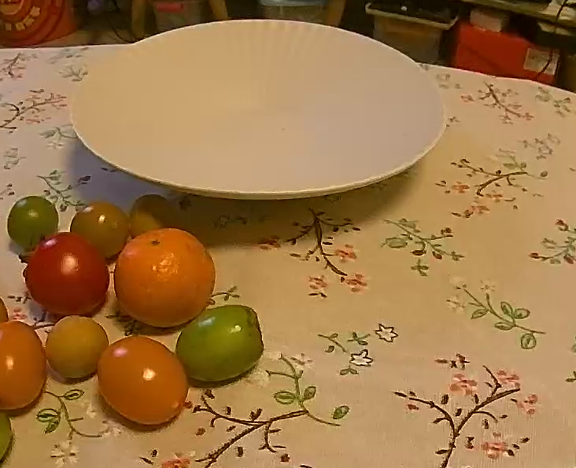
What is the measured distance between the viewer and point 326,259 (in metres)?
0.272

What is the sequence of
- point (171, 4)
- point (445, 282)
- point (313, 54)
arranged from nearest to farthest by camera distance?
point (445, 282) → point (313, 54) → point (171, 4)

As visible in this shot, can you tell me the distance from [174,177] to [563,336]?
0.641ft

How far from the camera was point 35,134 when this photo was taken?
362 mm

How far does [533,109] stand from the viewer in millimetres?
393

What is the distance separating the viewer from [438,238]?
28.9cm

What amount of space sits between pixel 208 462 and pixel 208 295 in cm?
7.1

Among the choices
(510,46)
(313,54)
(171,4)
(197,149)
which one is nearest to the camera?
(197,149)

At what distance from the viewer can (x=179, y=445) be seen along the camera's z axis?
0.199 meters

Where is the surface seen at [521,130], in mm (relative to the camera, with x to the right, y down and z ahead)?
(156, -75, 372)

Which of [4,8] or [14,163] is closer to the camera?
[14,163]

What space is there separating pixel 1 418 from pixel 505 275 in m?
0.228

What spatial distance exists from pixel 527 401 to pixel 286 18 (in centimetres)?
116.3

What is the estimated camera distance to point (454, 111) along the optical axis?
1.273 feet

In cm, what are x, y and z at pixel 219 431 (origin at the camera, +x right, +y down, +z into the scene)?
(-2.5, 7.1, 20.2)

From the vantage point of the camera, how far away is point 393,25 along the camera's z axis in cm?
118.3

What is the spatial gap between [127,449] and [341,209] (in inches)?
6.40

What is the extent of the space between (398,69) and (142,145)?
165 mm

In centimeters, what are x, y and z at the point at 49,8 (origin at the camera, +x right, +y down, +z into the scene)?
(-57.9, -59.5, 132.0)

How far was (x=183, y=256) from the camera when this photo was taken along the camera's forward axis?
231 millimetres

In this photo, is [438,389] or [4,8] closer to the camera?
[438,389]

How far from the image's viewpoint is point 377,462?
19.3 centimetres

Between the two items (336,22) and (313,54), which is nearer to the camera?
(313,54)
